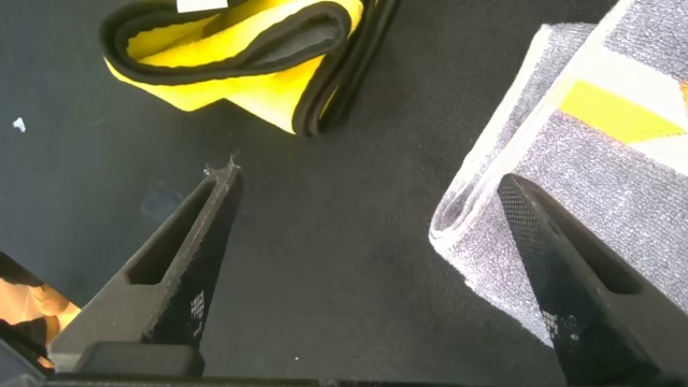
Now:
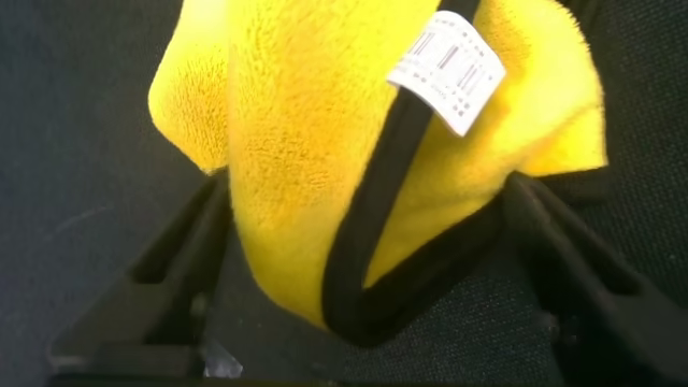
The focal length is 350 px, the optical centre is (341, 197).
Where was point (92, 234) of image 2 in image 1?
[108, 136]
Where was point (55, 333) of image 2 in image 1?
[83, 203]
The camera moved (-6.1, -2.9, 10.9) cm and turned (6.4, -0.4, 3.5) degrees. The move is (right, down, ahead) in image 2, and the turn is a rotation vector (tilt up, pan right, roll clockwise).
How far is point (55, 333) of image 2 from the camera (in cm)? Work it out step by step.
Same point in image 1: (83, 203)
Lens distortion: small
Corrected for the turn = (83, 203) rotated by (-6.4, 0.4, -3.5) degrees = (86, 258)
Shift in y = 258 - 333 = -75 px
Pixels from centre = 258 - 197 = 61 px
Depth = (focal length * move down - pixels from centre * move ahead) / shift = (350 * (-2.9) - 61 * 10.9) / (-75) = (-1015 - 664.9) / (-75) = -1679.9 / (-75) = 22.4 cm
